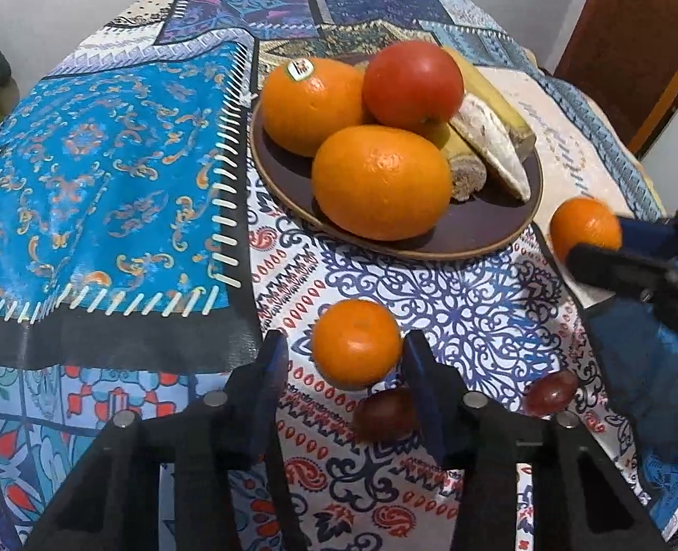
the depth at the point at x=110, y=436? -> 5.7 cm or so.
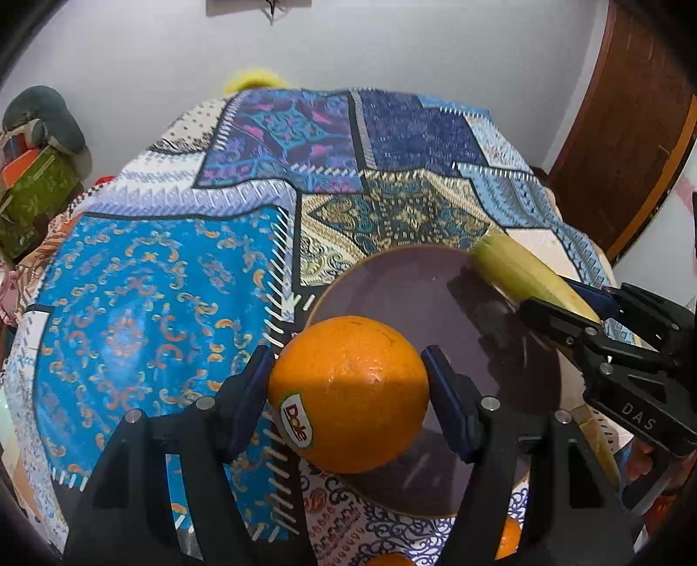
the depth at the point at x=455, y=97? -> 107.6 cm or so.
